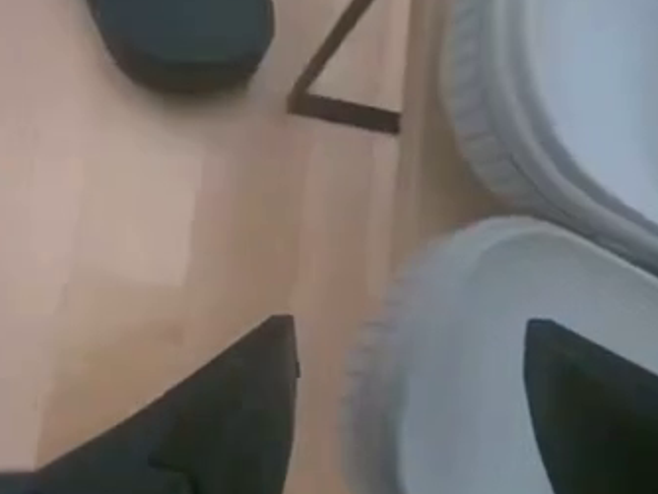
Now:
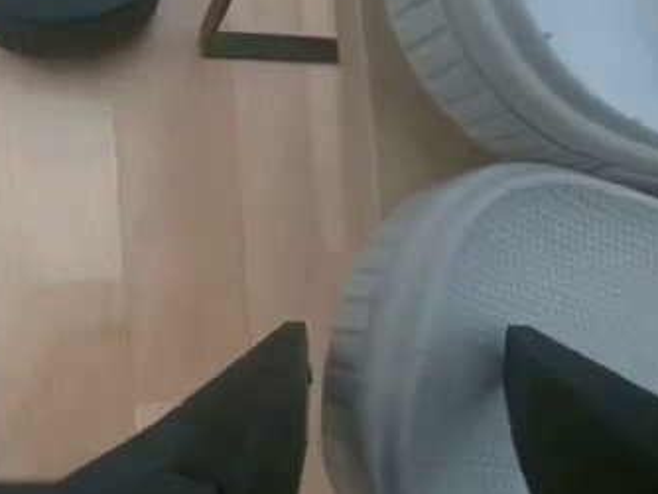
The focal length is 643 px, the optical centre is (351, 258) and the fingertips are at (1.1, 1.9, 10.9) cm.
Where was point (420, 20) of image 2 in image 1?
[463, 99]
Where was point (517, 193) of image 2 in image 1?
[523, 238]
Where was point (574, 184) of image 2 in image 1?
[569, 240]
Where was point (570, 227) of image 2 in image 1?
[565, 273]
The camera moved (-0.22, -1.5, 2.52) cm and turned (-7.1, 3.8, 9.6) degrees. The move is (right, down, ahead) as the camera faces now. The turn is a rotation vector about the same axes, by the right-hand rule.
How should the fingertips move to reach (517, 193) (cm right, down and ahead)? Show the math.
Same point in image 1: (523, 238)
Lens distortion: small
Corrected for the turn = (523, 238) rotated by (7.1, -3.8, -9.6) degrees = (468, 134)
Parallax in y = 134 - 193 = -59 px
Pixels from centre = 134 - 258 = -124 px
Depth = (focal length × move down - pixels from centre × move ahead) / parallax = (643 × (-1.5) - (-124) × 2.52) / (-59) = (-964.5 - (-312.48)) / (-59) = -652.02 / (-59) = 11.1 cm
Right of the camera = (x - centre x) × depth / focal length = (517 - 351) × 11.1 / 643 = 2.9 cm
Down from the camera = (y - centre y) × depth / focal length = (193 - 258) × 11.1 / 643 = -1.1 cm
Offset = (right, down, depth) - fingertips = (2.9, -1.1, 11.1) - (1.1, 1.9, 10.9) = (1.8, -3.0, 0.2) cm
Between the fingers? no
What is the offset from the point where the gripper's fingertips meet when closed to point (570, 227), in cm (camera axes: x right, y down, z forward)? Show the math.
Same point in image 1: (565, 273)
Lens distortion: small
Corrected for the turn = (565, 273) rotated by (7.1, -3.8, -9.6) degrees = (513, 162)
Parallax in y = 162 - 227 = -65 px
Pixels from centre = 162 - 258 = -96 px
Depth = (focal length × move down - pixels from centre × move ahead) / parallax = (643 × (-1.5) - (-96) × 2.52) / (-65) = (-964.5 - (-241.92)) / (-65) = -722.58 / (-65) = 11.1 cm
Right of the camera = (x - centre x) × depth / focal length = (570 - 351) × 11.1 / 643 = 3.8 cm
Down from the camera = (y - centre y) × depth / focal length = (227 - 258) × 11.1 / 643 = -0.5 cm
Offset = (right, down, depth) - fingertips = (3.8, -0.5, 11.1) - (1.1, 1.9, 10.9) = (2.7, -2.4, 0.2) cm
Between the fingers? no
